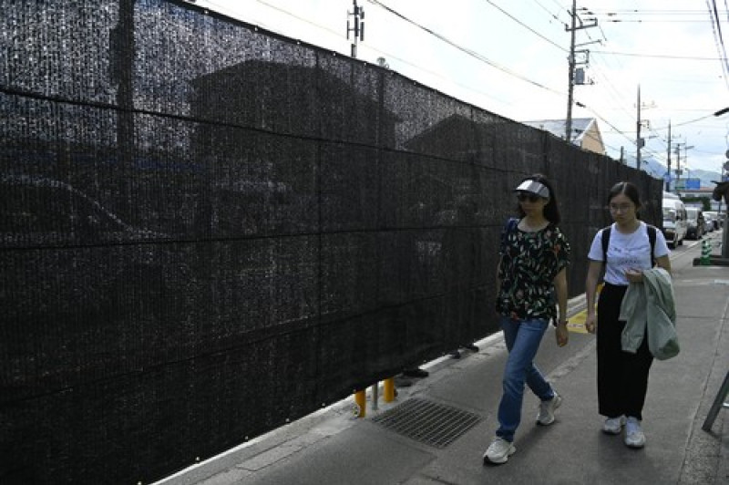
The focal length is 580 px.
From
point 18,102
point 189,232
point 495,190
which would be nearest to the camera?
point 18,102

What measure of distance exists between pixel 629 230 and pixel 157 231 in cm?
315

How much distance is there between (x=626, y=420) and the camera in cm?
404

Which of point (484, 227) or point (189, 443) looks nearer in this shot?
point (189, 443)

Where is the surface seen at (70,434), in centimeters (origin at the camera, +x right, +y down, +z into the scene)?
(-115, 75, 225)

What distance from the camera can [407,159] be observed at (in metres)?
4.29

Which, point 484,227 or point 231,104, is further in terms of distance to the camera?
point 484,227

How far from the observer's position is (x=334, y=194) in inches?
140

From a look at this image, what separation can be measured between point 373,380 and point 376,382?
12cm

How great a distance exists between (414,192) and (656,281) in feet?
5.82

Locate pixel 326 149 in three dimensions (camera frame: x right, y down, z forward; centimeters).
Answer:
(-23, -56, 345)

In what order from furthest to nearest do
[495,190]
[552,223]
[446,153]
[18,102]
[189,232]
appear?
[495,190] > [446,153] > [552,223] > [189,232] > [18,102]

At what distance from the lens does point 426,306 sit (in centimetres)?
465

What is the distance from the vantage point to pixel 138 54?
2.41 meters

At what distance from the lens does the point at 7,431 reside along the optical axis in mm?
2062

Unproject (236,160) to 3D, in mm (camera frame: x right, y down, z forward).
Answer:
(-636, -405, 2859)

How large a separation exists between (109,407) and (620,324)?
3.26 metres

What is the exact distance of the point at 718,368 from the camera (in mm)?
5621

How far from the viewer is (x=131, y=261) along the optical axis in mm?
2418

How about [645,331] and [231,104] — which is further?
[645,331]

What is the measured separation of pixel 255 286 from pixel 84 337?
36.6 inches

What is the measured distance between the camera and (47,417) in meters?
2.17

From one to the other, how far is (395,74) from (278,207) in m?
1.63
